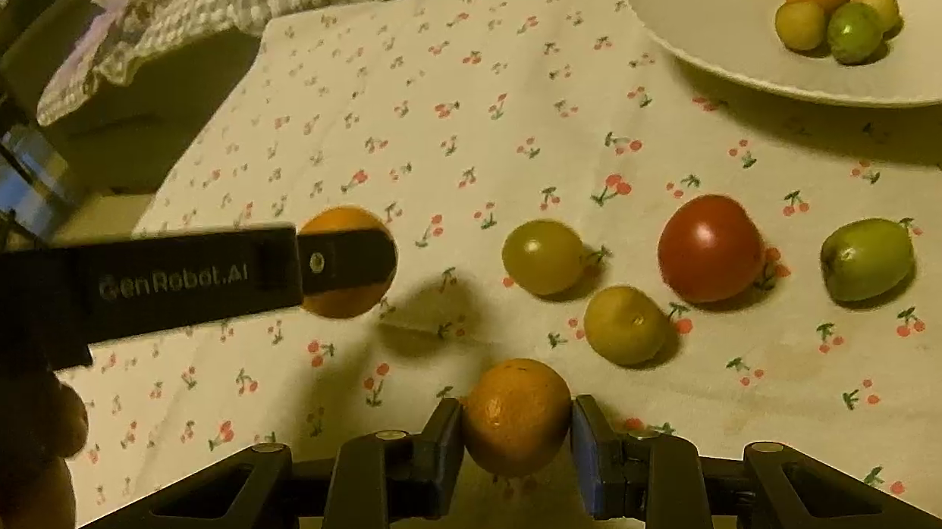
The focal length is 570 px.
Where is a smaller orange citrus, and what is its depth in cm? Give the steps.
Pixel: (516, 416)
Endpoints: (515, 358), (519, 476)
Span in the image = √((519 - 515)² + (476 - 358)²) = 118 px
True span ≈ 2.9 cm
Depth = focal length × true span / span in the image = 570 × 2.9 / 118 = 14.0 cm
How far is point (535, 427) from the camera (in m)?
0.130
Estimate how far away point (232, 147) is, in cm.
39.5
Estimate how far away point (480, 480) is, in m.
0.187
